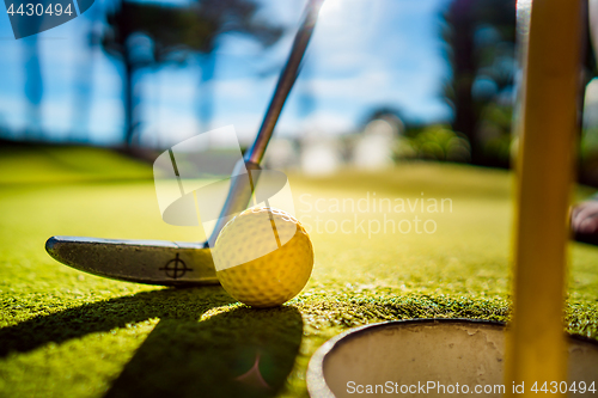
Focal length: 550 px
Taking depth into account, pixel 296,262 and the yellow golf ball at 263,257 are 0.014m apart.
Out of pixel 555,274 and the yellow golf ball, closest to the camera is pixel 555,274.
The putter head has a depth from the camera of 0.258m.
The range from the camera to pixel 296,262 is 0.235m.
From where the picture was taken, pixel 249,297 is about 0.229m away.
